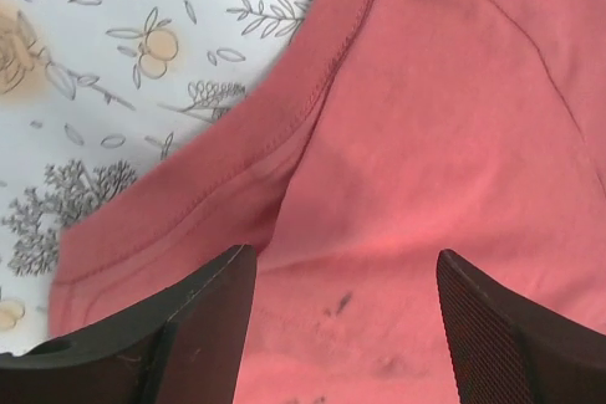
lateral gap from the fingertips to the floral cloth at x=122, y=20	Left: 6.9 cm
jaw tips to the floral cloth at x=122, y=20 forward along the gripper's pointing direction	5.8 cm
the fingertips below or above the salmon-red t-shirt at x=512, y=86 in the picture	Below
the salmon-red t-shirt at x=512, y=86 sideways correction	Right: 6.6 cm
